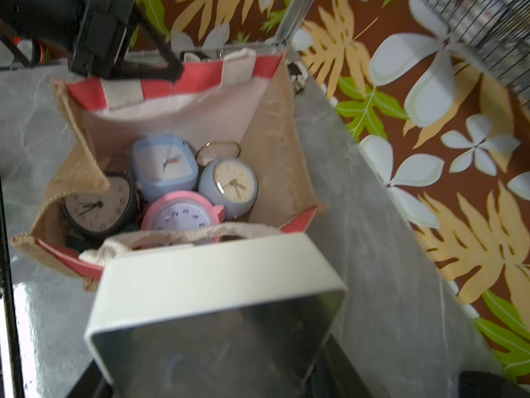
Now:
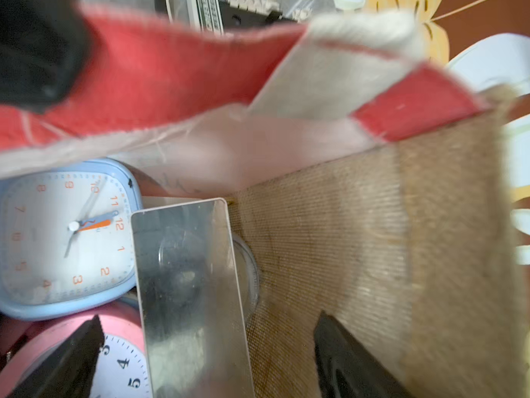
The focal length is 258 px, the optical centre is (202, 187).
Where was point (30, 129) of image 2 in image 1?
[171, 89]
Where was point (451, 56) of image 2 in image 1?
[370, 55]
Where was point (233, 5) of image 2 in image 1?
hidden
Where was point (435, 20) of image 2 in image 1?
[354, 39]
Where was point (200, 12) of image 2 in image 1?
hidden
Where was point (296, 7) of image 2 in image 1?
hidden
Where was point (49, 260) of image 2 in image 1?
[157, 174]
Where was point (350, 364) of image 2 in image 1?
on the gripper
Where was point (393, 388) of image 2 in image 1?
on the gripper
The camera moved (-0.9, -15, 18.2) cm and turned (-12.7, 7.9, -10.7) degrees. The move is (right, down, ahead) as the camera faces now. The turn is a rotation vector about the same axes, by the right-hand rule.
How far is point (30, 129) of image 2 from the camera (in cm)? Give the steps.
In image 1: (171, 89)
Lens distortion: small, but non-square pixels can throw off triangulation
Estimated depth ≈ 5.9 cm
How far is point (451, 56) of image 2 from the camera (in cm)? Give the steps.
In image 1: (370, 55)
Lens distortion: small, but non-square pixels can throw off triangulation
Estimated depth ≈ 36.9 cm
